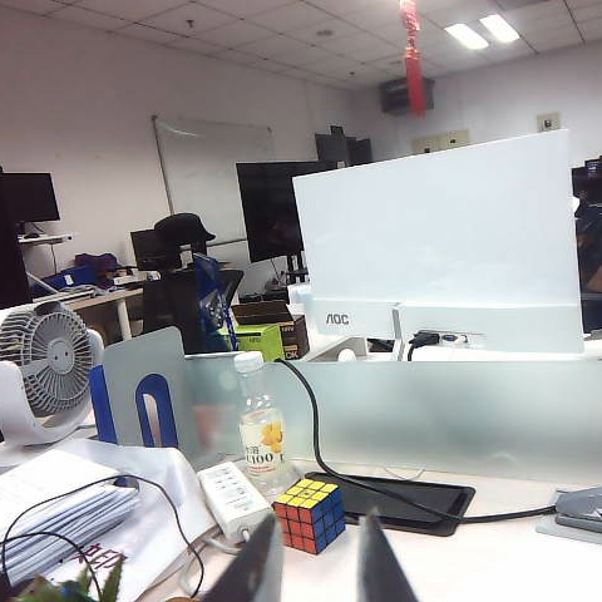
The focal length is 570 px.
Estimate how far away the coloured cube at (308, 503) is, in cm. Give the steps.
True size ≈ 8.6 cm
Edges: (300, 479), (324, 548)
Apparent size = √((324 - 300)² + (548 - 479)²) = 73 px
Depth = focal length · true size / apparent size = 570 · 8.6 / 73 = 67.2 cm
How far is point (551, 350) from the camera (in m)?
0.848
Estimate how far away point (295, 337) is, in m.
1.247
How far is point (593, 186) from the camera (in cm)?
357.8
